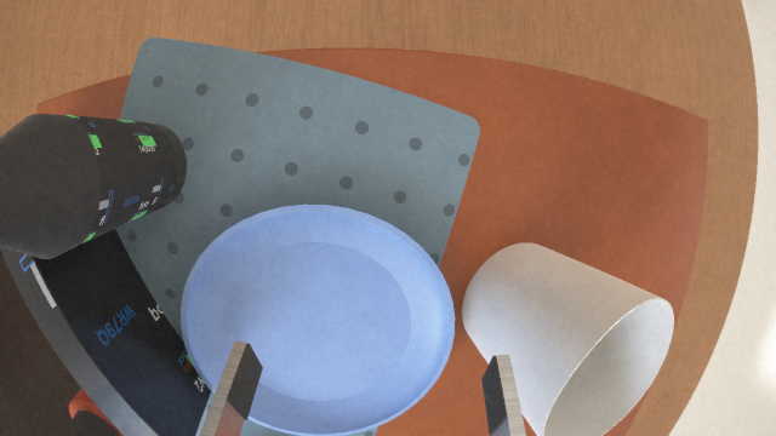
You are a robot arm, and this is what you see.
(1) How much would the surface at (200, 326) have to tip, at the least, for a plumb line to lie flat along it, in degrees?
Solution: 54
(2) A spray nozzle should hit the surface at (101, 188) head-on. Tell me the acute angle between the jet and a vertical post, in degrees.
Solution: 89
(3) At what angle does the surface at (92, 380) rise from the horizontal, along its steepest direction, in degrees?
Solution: 0
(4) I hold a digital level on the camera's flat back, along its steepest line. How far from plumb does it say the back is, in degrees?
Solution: 74
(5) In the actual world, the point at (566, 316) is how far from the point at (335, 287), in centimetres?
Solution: 14.5
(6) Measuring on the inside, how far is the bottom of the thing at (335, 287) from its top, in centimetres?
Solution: 1.8
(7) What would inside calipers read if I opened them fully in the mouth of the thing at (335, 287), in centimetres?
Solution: 18.5
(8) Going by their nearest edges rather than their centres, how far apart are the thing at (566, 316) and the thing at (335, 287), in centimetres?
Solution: 1.3
